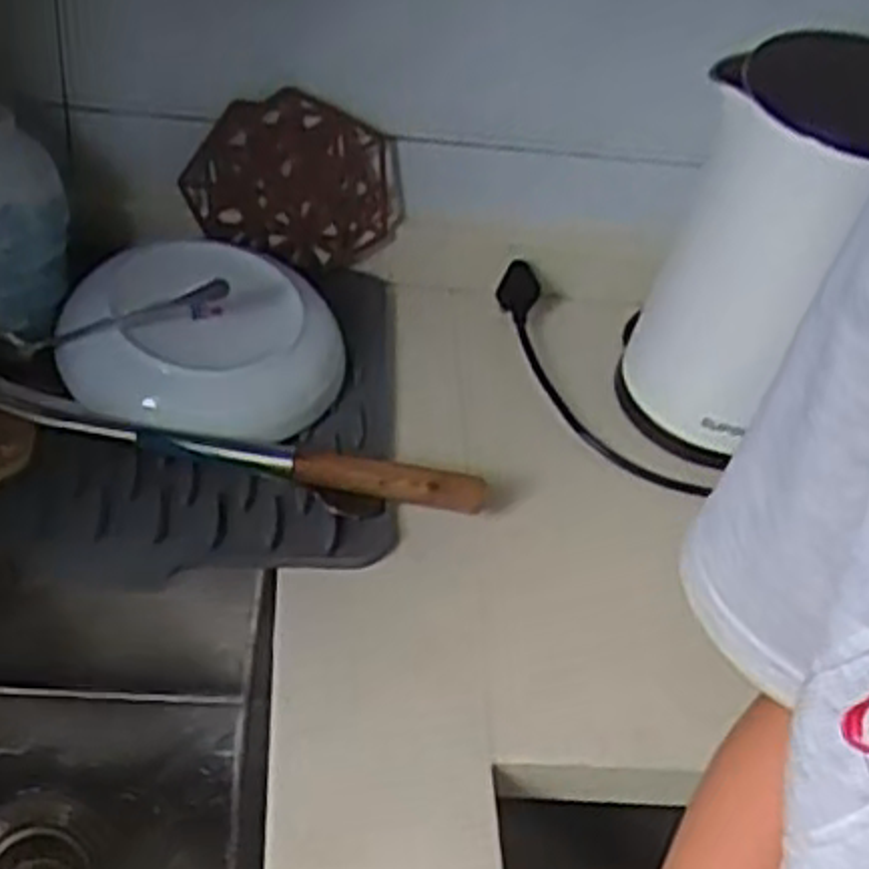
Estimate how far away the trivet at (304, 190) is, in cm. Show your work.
Edges: (177, 183), (402, 183)
Actual span ≈ 15.8 cm
Span in pixels = 402 - 177 = 225 px
Focal length ≈ 1150 px
Depth = focal length · actual span / span in pixels = 1150 · 15.8 / 225 = 80.8 cm
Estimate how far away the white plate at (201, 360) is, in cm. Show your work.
Edges: (56, 321), (347, 366)
Actual span ≈ 19.5 cm
Span in pixels = √((347 - 56)² + (366 - 321)²) = 294 px
Depth = focal length · actual span / span in pixels = 1150 · 19.5 / 294 = 76.3 cm
